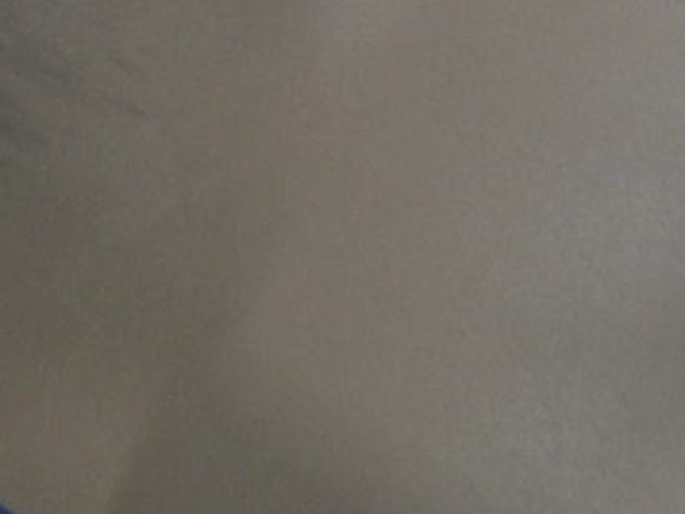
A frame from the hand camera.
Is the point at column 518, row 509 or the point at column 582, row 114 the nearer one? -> point at column 518, row 509
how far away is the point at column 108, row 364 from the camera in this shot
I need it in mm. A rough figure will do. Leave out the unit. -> 258
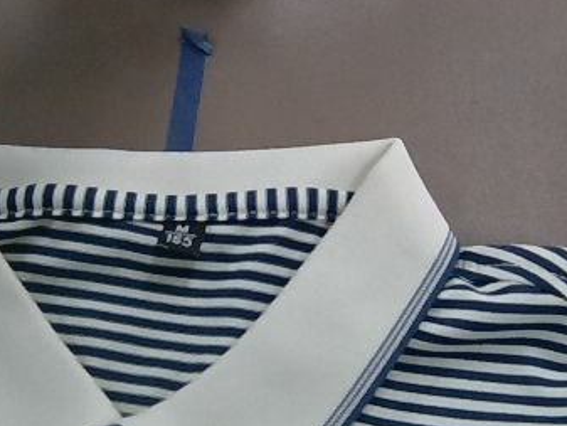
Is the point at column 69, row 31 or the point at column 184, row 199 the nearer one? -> point at column 184, row 199
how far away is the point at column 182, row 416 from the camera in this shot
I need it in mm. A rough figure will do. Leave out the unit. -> 229
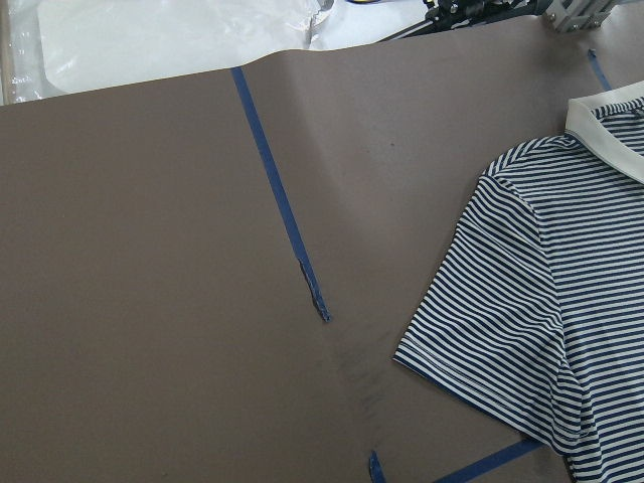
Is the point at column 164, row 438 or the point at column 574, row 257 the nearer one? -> point at column 164, row 438
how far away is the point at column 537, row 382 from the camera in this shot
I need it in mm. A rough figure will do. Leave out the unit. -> 400
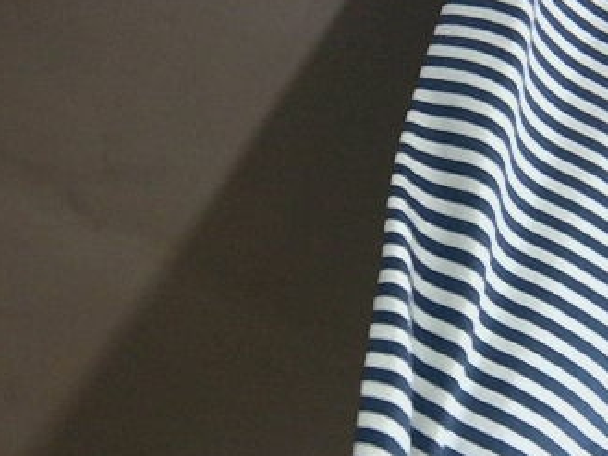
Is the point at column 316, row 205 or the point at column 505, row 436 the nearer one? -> point at column 505, row 436
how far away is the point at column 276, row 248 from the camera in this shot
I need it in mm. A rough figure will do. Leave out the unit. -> 257
